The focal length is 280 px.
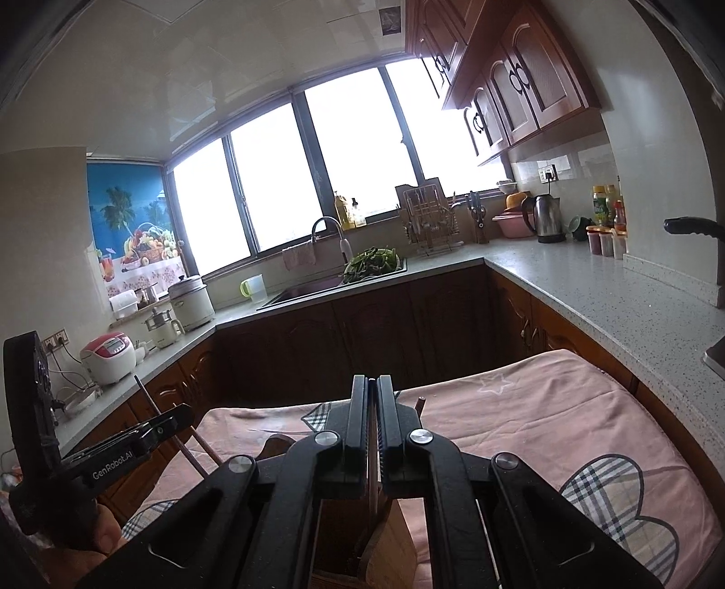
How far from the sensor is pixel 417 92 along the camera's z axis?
153.7cm

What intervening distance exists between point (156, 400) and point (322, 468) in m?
1.264

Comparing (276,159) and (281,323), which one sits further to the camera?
(276,159)

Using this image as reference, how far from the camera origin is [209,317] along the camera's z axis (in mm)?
1552

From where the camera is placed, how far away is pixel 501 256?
3.435 ft

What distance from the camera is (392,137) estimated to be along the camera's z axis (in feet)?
5.505

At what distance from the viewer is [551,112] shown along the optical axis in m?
0.570

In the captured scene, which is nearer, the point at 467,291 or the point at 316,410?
the point at 316,410

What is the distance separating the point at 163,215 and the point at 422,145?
216.3 centimetres

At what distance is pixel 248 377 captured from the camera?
1.472 metres

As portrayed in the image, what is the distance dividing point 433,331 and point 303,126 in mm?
1708

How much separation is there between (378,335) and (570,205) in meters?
1.164

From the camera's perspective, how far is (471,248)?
4.446ft

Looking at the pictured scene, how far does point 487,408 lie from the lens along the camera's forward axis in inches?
15.00

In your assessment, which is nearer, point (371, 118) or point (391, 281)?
point (391, 281)

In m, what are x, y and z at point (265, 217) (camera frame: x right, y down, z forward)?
(-0.792, -0.716, 1.960)

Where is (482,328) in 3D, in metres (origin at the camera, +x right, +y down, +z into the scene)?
(0.526, 0.082, 1.214)

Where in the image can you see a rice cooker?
[111,358]
